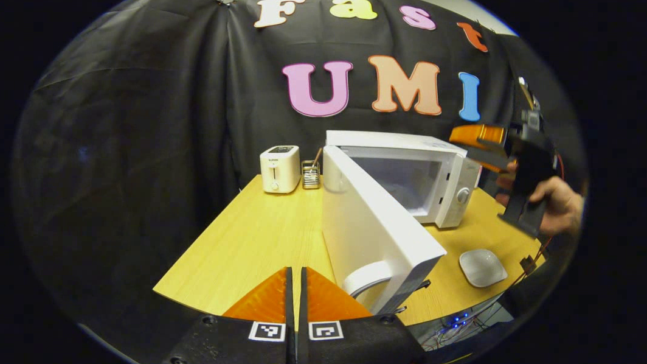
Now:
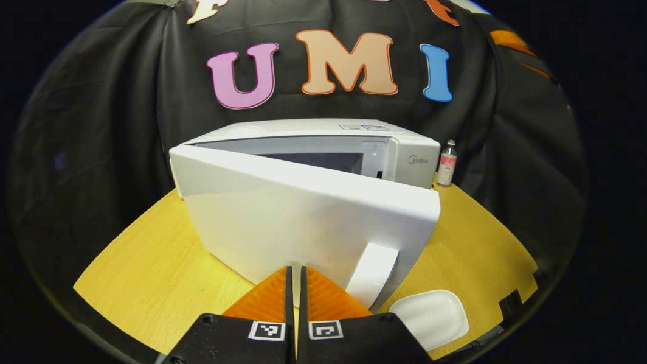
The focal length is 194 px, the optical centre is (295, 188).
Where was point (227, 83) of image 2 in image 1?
[303, 92]
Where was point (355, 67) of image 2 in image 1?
[412, 91]
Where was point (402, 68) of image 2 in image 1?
[445, 92]
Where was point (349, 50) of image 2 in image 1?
[408, 76]
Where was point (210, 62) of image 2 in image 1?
[285, 70]
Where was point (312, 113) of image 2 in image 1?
[377, 126]
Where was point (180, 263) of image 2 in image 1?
[304, 244]
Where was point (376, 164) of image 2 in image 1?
[448, 169]
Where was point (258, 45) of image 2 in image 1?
[334, 62]
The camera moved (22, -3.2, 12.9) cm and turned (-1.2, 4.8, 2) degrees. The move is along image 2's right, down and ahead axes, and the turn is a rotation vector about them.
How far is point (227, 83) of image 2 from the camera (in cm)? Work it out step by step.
Same point in image 1: (303, 92)
Lens distortion: too large to triangulate
Depth by eye ≈ 61.1 cm
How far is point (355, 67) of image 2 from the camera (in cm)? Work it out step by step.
Same point in image 1: (412, 91)
Lens distortion: too large to triangulate
Depth by eye ≈ 51.7 cm
